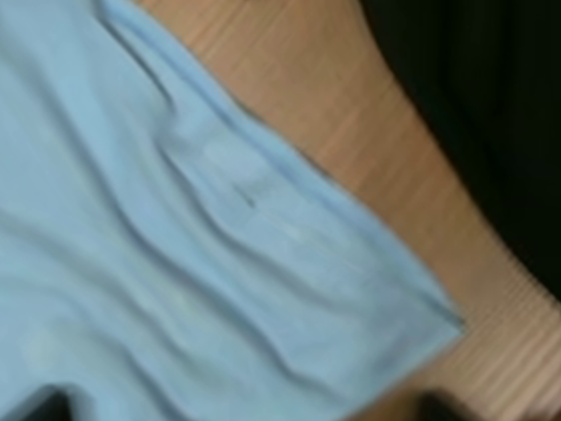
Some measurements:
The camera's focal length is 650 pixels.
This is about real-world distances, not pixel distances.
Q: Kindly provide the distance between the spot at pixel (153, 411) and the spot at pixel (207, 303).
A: 2.9 in
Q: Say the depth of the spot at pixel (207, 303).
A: 14.8 in
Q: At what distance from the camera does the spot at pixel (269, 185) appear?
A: 14.3 in
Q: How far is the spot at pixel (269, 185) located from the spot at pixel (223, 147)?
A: 1.3 in
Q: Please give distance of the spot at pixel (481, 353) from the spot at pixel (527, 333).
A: 1.1 in
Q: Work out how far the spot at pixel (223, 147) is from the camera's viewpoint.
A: 14.2 in
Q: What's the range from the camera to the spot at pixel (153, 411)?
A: 15.1 in
